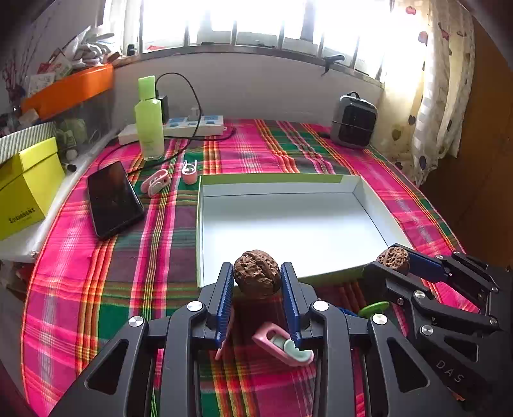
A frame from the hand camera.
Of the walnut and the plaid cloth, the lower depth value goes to the walnut.
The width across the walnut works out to 27 mm.
